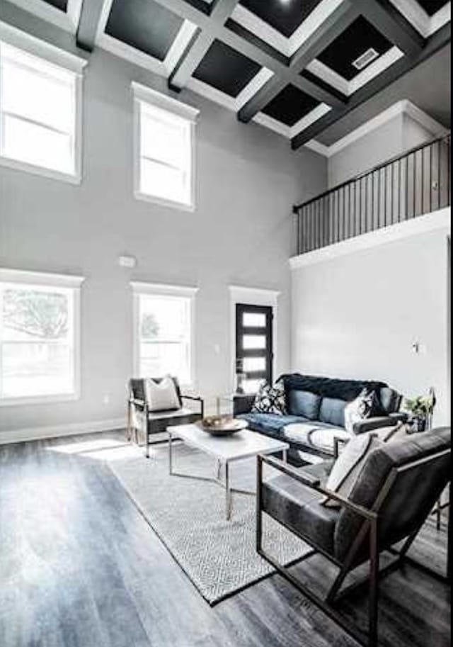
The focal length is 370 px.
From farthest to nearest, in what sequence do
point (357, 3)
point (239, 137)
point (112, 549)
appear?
point (239, 137), point (357, 3), point (112, 549)

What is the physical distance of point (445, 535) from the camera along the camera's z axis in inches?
103

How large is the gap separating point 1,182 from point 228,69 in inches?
166

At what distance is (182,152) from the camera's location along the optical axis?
659 centimetres

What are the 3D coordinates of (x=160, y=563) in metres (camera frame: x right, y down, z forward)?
(-0.41, 1.50, 2.31)

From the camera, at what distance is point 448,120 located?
24.7 feet

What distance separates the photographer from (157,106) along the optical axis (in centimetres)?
619

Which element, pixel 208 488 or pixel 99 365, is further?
pixel 99 365

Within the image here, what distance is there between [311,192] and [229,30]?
3816mm

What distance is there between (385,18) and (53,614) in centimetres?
700

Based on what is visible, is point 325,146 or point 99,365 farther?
point 325,146

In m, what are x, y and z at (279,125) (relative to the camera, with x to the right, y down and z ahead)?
(1.11, -4.17, 7.79)

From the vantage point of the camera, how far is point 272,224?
7.65 m

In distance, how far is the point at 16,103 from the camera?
202 inches

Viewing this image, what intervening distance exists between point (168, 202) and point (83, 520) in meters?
4.95

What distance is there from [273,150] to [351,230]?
2.35 m

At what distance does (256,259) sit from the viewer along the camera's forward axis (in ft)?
24.2

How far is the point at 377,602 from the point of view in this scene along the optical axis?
1739mm

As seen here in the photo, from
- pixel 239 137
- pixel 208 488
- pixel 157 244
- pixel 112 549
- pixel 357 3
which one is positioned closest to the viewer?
pixel 112 549

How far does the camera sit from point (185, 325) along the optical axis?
21.3 feet

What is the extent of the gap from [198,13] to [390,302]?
15.9 ft

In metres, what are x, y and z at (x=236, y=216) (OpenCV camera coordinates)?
(0.18, -2.06, 7.12)

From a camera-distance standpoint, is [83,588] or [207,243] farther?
[207,243]
